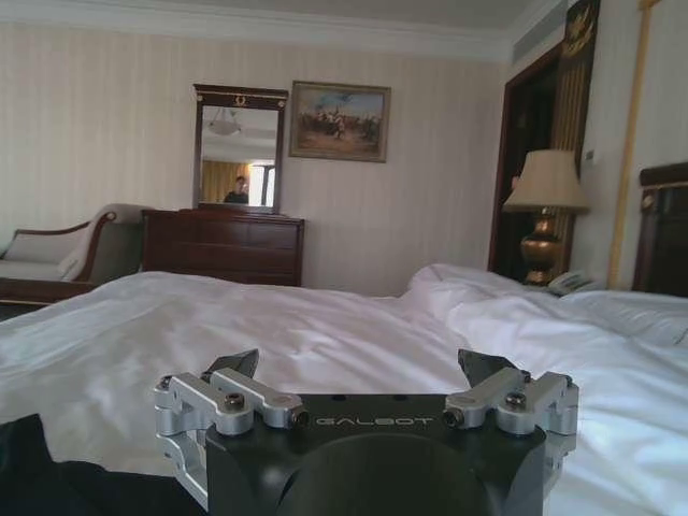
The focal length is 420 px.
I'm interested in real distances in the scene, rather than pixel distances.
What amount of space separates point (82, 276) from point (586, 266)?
10.037ft

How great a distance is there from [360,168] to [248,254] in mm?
1189

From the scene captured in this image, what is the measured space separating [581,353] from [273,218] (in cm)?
262.1

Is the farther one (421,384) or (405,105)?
(405,105)

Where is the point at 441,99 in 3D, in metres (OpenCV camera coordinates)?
(0.840, -1.345, 3.468)

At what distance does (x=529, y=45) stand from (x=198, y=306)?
318.3 cm

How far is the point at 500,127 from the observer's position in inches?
137.70

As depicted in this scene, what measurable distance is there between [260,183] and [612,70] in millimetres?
2441

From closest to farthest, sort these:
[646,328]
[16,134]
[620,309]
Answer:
[646,328], [620,309], [16,134]

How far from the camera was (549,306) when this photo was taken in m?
0.812

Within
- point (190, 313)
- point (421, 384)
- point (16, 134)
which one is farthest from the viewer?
point (16, 134)

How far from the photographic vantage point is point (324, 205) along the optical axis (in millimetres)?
3518

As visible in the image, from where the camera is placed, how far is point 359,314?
1150mm

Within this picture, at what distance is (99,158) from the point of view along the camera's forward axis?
3.411 meters

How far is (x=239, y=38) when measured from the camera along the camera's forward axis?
132.39 inches

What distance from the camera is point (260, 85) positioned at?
3.408 meters

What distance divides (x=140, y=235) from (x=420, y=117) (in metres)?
2.424

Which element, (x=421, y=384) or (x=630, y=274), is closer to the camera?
(x=421, y=384)

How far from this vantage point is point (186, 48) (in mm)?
3357

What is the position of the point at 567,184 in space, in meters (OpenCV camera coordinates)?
(1.157, -0.396, 2.131)

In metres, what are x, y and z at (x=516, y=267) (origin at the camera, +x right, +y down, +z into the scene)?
(1.434, 0.041, 3.409)

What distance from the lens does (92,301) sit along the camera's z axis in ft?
3.710
